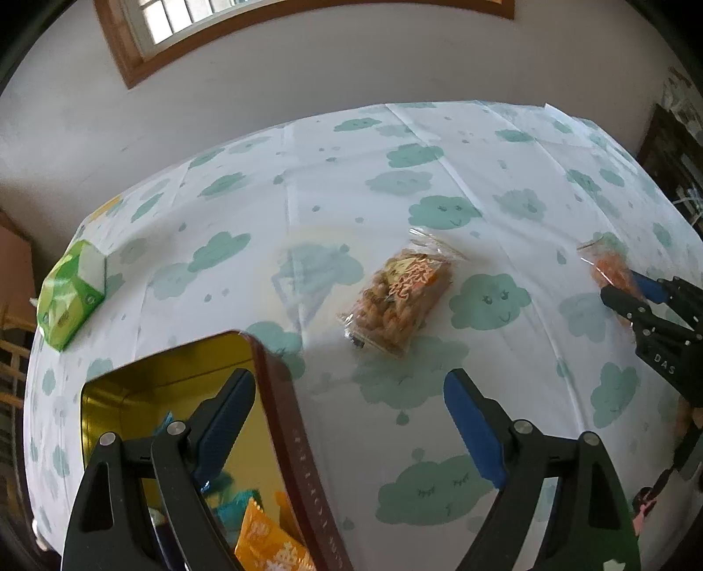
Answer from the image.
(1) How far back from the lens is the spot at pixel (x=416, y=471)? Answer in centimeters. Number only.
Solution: 13.0
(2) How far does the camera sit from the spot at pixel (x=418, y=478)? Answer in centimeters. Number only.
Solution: 12.7
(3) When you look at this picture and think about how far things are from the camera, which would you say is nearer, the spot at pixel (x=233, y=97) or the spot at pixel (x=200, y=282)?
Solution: spot at pixel (x=200, y=282)
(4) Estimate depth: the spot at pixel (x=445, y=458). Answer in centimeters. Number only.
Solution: 13.1
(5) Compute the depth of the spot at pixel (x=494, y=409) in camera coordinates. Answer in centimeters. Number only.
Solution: 7.6
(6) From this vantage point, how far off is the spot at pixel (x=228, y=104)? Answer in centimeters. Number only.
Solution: 76.1
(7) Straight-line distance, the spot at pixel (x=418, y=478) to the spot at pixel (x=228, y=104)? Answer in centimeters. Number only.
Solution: 116.8
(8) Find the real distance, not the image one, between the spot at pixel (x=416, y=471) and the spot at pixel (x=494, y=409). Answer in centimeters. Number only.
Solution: 8.3
